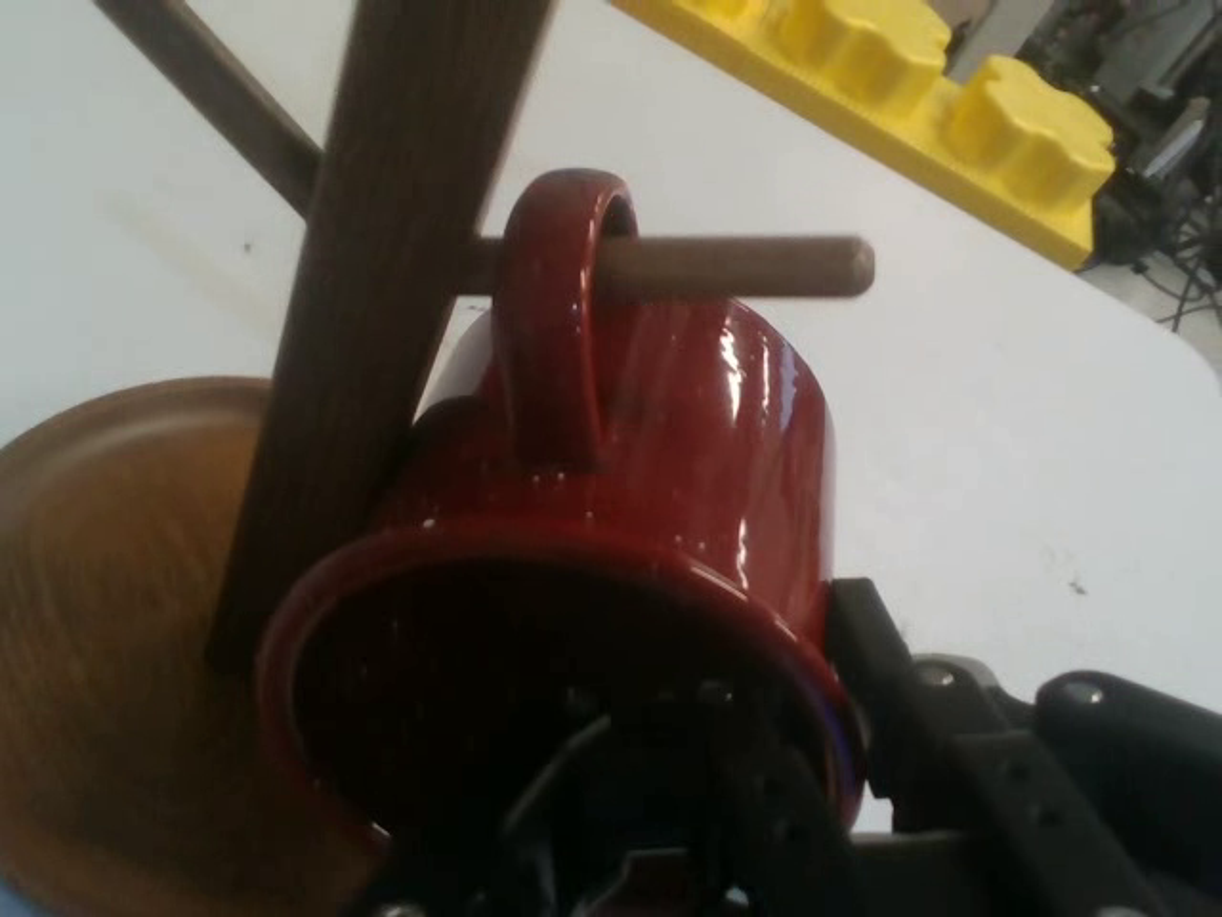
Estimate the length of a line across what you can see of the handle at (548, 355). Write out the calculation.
True size ≈ 3.9 cm
Endpoints: (532, 464), (578, 170)
Size in the image = √((578 - 532)² + (464 - 170)²) = 298 px
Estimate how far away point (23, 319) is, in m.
0.312
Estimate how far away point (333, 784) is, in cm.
17.7
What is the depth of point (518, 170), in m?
0.455
